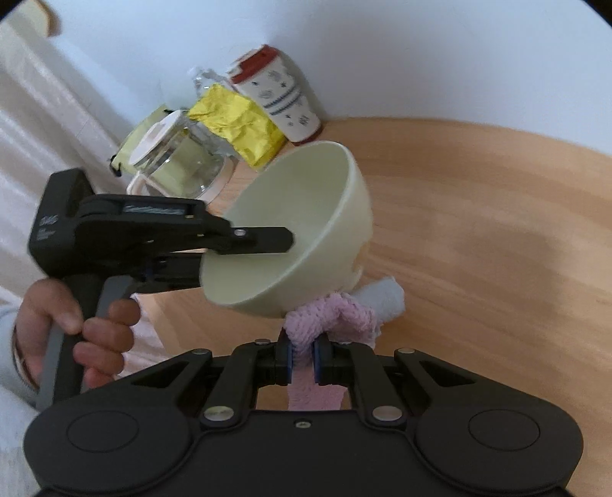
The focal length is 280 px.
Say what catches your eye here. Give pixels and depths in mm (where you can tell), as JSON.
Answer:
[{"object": "crumpled yellow bag", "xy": [237, 122], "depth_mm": 449}, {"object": "curtain", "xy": [46, 115]}, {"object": "patterned paper cup", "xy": [279, 99], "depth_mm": 389}, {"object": "glass jar", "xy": [180, 161]}]

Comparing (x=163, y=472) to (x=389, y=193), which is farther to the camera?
(x=389, y=193)

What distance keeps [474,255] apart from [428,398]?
217 mm

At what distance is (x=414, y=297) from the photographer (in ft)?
0.82

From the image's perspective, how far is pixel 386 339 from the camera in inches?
9.74

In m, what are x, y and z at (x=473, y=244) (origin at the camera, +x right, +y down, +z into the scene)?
(0.154, -0.022, 0.238)

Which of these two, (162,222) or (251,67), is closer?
(162,222)

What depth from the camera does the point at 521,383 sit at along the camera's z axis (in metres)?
0.17

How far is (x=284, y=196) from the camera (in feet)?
0.69

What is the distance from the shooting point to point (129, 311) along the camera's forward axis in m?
0.16

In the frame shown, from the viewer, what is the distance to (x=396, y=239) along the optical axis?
284mm

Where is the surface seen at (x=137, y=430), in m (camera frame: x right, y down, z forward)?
(-0.036, 0.034, 0.044)

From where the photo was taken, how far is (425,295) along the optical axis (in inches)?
9.65

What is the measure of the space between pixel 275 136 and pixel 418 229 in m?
0.34

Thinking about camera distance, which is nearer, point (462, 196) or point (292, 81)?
point (462, 196)

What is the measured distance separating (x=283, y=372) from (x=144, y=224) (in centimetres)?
10.7

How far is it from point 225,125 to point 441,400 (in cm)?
51.3

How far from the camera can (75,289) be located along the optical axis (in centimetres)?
14.1
